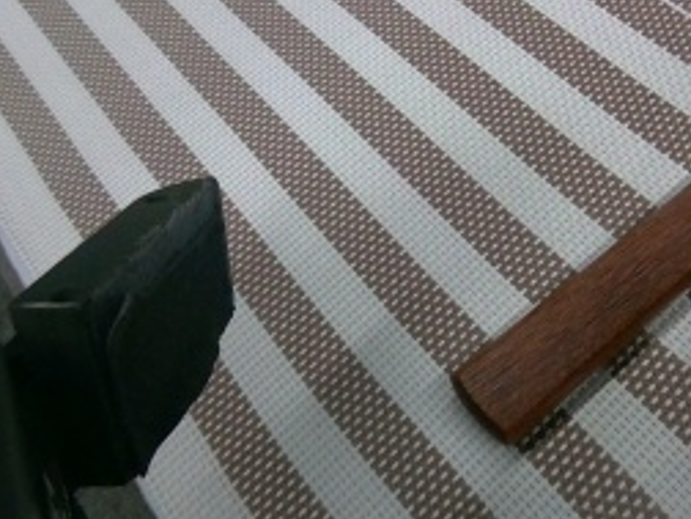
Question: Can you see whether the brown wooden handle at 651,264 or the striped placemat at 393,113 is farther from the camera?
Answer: striped placemat

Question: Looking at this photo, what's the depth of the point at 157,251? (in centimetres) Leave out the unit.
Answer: 8.0

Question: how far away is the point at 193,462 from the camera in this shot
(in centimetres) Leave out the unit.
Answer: 12.5

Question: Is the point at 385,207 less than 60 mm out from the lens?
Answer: No.

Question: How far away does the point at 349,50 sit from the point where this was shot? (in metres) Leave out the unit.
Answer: 0.156

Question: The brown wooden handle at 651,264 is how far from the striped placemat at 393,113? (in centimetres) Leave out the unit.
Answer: 7.0

